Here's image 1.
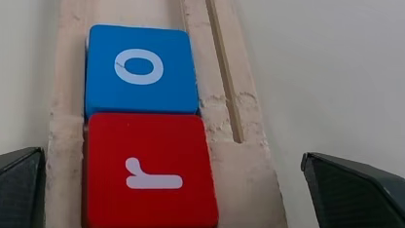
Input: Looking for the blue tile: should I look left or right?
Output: left
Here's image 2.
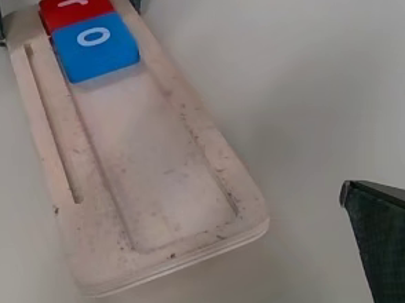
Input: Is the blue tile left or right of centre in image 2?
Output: left
